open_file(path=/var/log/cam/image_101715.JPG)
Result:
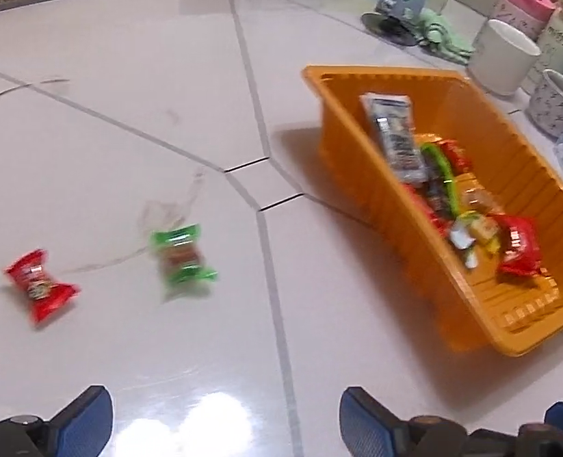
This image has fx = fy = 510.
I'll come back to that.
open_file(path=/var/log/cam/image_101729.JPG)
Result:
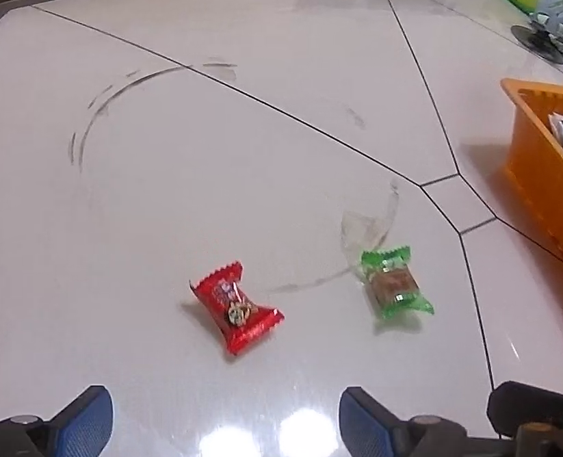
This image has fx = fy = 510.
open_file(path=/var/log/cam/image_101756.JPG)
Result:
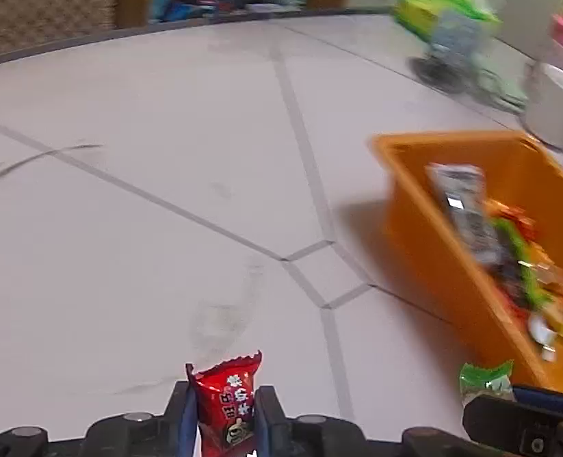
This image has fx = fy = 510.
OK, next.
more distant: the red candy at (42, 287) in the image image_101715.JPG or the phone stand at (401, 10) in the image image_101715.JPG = The phone stand
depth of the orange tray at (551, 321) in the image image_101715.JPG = 30 centimetres
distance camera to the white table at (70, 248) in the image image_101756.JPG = 31 centimetres
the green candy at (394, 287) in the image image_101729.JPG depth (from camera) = 27 centimetres
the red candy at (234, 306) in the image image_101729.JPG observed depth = 24 centimetres
